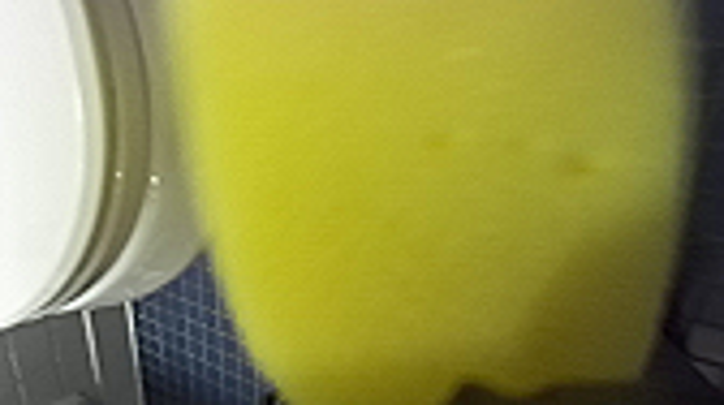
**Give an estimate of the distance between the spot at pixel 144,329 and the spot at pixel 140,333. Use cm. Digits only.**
2.8

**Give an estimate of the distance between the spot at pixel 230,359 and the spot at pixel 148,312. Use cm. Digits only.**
29.0

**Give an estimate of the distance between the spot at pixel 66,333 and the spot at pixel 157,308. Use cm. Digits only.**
19.7

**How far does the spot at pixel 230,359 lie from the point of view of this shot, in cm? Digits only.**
92.0

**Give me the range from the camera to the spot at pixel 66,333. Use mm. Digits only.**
887

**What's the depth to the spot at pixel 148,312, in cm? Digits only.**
102.3

